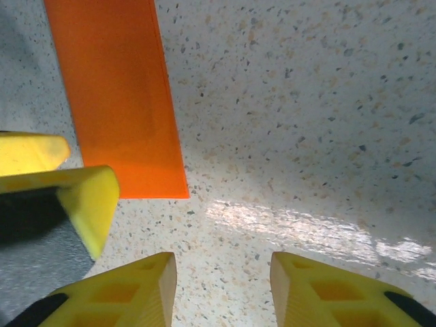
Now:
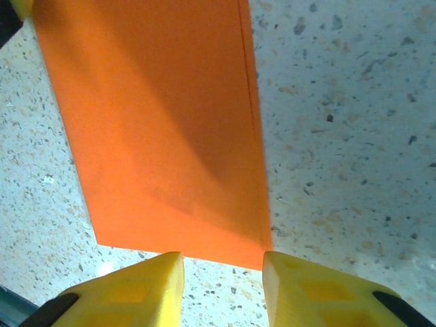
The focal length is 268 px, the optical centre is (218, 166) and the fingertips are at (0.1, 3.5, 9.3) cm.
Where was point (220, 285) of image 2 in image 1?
[163, 215]
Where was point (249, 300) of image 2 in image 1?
[180, 222]
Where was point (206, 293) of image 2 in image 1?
[156, 224]
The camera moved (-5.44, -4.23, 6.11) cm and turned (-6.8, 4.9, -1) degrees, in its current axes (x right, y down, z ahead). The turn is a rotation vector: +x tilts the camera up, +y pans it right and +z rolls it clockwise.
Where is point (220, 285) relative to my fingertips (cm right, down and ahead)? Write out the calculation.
In image 1: (163, 215)
Lens distortion: small
With the camera's turn undone = (163, 215) rotated by (6.8, -4.9, 1) degrees = (139, 182)
Disparity in y = 182 - 285 = -103 px
Pixels from centre = 182 - 166 = 16 px
Depth = (focal length * move down - pixels from centre * move ahead) / disparity = (268 * (-4.23) - 16 * 6.11) / (-103) = (-1133.64 - 97.76) / (-103) = -1231.4 / (-103) = 12.0 cm
Right of the camera = (x - centre x) * depth / focal length = (220 - 218) * 12.0 / 268 = 0.1 cm
Down from the camera = (y - centre y) * depth / focal length = (285 - 166) * 12.0 / 268 = 5.3 cm
From the fingertips = (right, down, depth) - fingertips = (0.1, 5.3, 12.0) - (0.1, 3.5, 9.3) = (0.0, 1.8, 2.7) cm
Between the fingers? no
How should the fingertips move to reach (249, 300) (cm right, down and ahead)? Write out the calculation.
In image 1: (180, 222)
Lens distortion: small
With the camera's turn undone = (180, 222) rotated by (6.8, -4.9, 1) degrees = (156, 189)
Disparity in y = 189 - 300 = -111 px
Pixels from centre = 189 - 166 = 23 px
Depth = (focal length * move down - pixels from centre * move ahead) / disparity = (268 * (-4.23) - 23 * 6.11) / (-111) = (-1133.64 - 140.53) / (-111) = -1274.17 / (-111) = 11.5 cm
Right of the camera = (x - centre x) * depth / focal length = (249 - 218) * 11.5 / 268 = 1.3 cm
Down from the camera = (y - centre y) * depth / focal length = (300 - 166) * 11.5 / 268 = 5.8 cm
From the fingertips = (right, down, depth) - fingertips = (1.3, 5.8, 11.5) - (0.1, 3.5, 9.3) = (1.2, 2.3, 2.2) cm
Between the fingers? no
